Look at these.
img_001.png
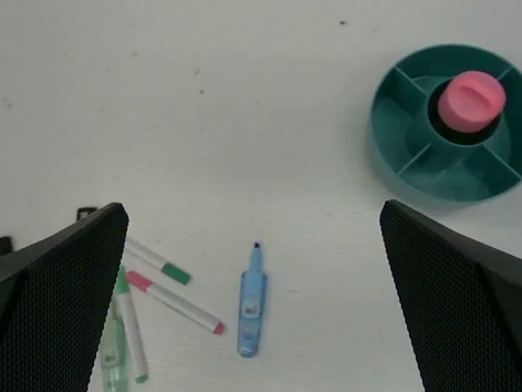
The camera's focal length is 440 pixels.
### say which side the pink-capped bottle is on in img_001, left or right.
Right

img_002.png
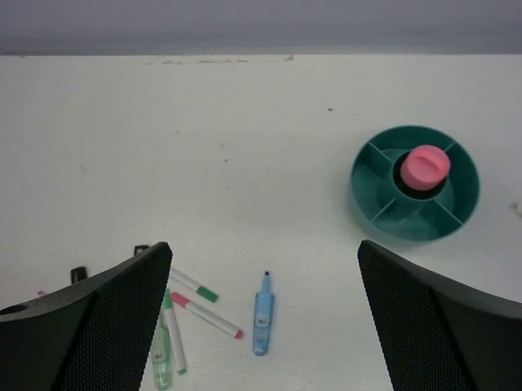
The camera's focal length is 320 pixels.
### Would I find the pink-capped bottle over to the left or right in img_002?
Right

